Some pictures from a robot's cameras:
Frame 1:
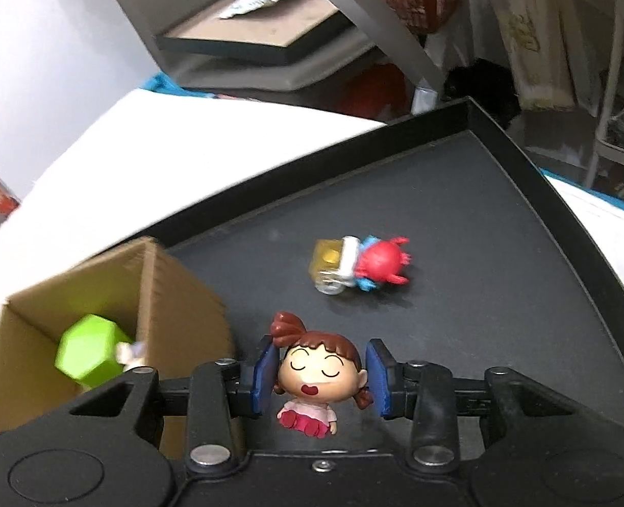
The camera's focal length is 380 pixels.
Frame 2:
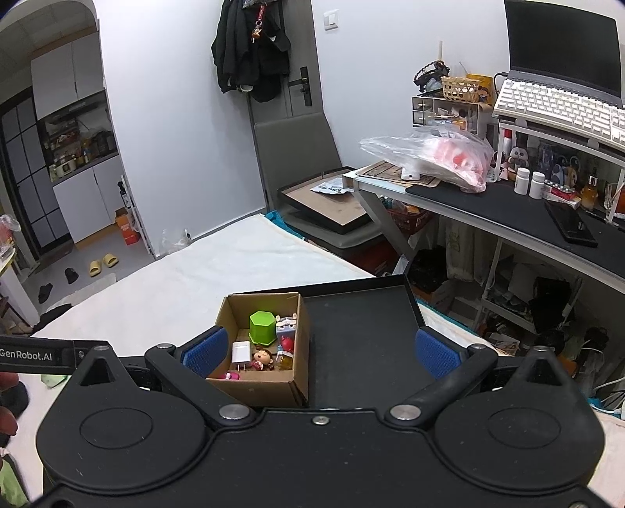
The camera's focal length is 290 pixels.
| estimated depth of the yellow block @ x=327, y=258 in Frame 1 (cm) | 24 |
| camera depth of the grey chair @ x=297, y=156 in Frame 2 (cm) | 118 |
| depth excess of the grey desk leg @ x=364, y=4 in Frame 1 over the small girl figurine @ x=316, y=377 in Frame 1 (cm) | 26 |
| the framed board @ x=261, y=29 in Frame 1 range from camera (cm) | 60 |
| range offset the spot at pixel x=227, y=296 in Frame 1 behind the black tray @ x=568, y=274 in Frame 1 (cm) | 7 |
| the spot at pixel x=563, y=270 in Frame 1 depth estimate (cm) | 20 |
